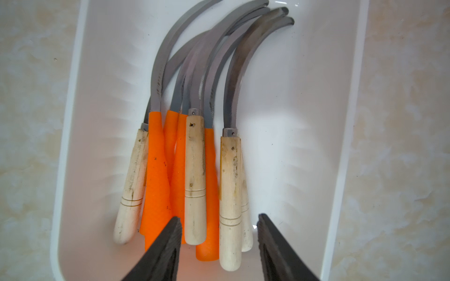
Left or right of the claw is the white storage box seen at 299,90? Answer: Confirmed: right.
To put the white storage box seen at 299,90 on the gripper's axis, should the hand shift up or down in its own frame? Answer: In the gripper's frame, the vertical direction toward the white storage box seen at 299,90 is up.
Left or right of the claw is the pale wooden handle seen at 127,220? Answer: Confirmed: left.
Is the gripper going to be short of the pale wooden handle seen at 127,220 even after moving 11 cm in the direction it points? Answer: No.
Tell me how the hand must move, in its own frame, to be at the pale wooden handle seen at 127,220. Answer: Go 4.3 in to the left, 3.1 in down and 2.4 in forward.
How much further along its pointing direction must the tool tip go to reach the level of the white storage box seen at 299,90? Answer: 5.5 in ahead.
